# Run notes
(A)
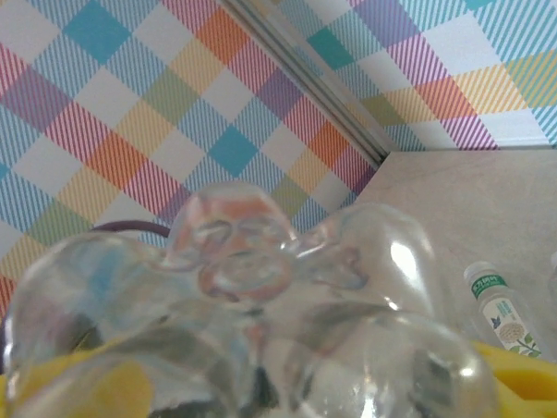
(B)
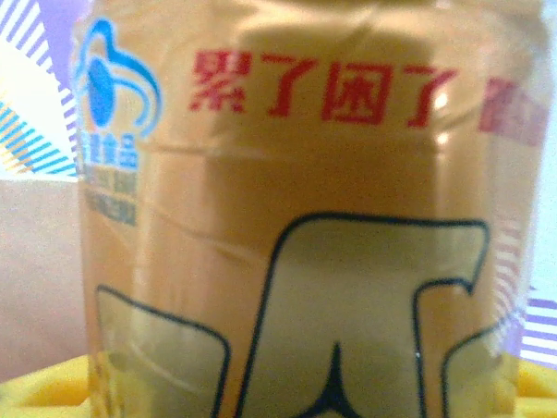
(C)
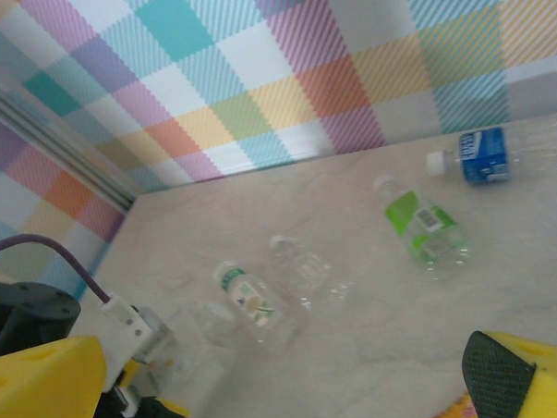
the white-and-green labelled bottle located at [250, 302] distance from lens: 0.462 metres
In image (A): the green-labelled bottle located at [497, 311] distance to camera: 0.399 metres
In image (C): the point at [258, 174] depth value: 0.724 metres
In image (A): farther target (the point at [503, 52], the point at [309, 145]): the point at [309, 145]
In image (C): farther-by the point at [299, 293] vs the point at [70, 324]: 0.225 metres
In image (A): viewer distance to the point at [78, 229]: 0.719 metres
